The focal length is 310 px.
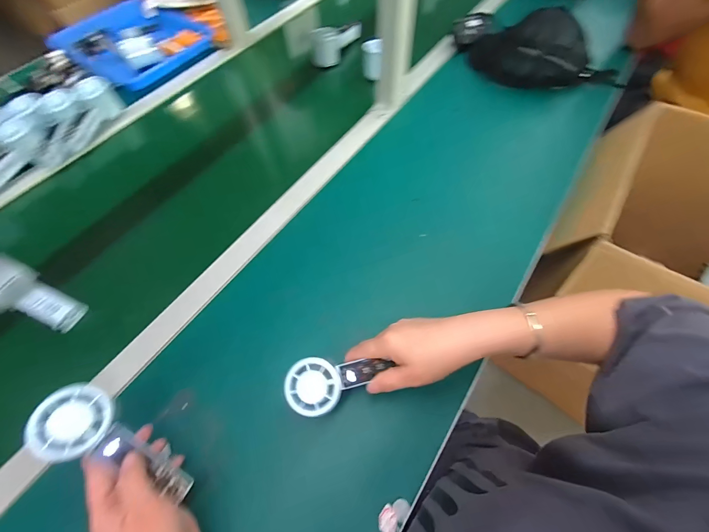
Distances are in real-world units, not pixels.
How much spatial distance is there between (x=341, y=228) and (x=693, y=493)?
526mm

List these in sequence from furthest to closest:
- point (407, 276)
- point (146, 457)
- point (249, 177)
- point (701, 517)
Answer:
point (249, 177)
point (407, 276)
point (146, 457)
point (701, 517)

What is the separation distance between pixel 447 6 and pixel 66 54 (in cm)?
101.6

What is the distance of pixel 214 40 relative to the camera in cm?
75.4

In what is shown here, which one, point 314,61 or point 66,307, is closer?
point 66,307

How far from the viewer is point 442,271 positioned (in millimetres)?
580

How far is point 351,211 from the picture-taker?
1.989 ft

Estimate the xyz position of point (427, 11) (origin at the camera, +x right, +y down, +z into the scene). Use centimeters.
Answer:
(21.6, -75.6, 92.5)

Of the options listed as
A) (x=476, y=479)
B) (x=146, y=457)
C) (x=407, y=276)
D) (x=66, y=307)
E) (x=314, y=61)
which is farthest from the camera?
(x=314, y=61)

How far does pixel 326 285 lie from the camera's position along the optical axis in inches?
23.55

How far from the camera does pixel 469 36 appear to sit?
2.268ft

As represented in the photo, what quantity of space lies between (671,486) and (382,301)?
449 mm

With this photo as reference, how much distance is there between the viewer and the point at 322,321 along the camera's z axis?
0.583 m

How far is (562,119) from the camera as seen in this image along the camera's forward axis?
0.615 m

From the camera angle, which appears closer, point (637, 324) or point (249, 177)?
point (637, 324)

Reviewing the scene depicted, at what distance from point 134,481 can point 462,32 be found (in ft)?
3.076

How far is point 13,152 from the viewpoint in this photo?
0.559 meters

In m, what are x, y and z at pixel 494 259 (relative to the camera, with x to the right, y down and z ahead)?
(0.244, -0.011, 0.544)

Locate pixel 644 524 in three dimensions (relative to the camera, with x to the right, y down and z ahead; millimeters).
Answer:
(158, 141, 170)

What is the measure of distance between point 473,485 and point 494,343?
4.70 inches

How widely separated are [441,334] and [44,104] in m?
0.812

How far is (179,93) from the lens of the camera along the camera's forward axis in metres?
0.730

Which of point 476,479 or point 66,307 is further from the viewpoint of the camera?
point 66,307
